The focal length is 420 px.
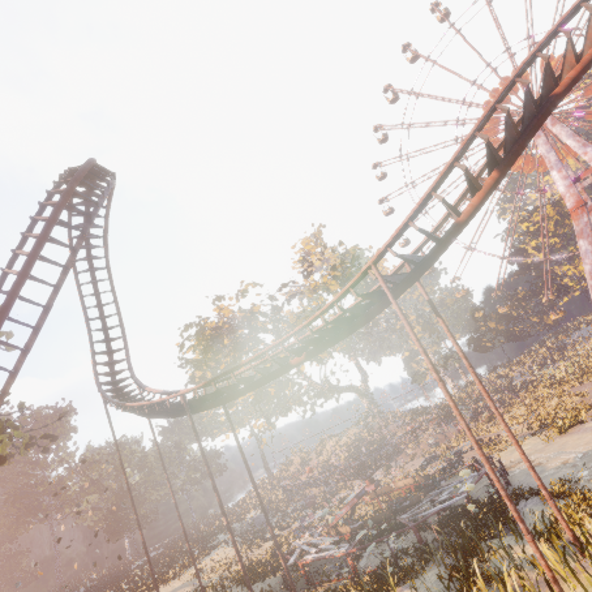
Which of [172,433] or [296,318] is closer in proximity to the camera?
[296,318]

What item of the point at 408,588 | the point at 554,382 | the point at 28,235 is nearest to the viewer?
the point at 408,588

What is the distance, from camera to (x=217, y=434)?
75062mm

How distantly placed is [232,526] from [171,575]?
1520 centimetres

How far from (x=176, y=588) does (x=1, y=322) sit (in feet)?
77.2

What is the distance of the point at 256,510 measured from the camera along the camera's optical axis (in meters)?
50.5

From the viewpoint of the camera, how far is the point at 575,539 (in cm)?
1179

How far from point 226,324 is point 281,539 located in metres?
26.4

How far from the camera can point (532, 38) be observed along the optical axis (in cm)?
5122

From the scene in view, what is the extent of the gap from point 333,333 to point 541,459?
15.7 metres

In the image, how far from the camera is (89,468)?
62008 mm

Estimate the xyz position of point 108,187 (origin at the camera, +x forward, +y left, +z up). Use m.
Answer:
(19.54, 9.11, 5.26)

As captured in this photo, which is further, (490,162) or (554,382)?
(554,382)

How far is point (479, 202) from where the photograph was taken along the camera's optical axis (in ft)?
39.9

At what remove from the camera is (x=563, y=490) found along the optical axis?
16.8 metres

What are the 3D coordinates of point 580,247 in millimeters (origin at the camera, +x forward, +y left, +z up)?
(45480, -29233, 5058)

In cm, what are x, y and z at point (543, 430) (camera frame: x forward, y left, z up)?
(2898, -1624, -897)

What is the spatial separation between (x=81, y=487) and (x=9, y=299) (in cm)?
6084

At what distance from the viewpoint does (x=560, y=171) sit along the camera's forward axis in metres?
46.9

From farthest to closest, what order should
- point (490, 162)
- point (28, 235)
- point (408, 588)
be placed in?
point (28, 235), point (408, 588), point (490, 162)

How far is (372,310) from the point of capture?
47.0ft

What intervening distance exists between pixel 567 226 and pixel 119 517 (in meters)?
72.7

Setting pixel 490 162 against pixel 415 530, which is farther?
pixel 415 530
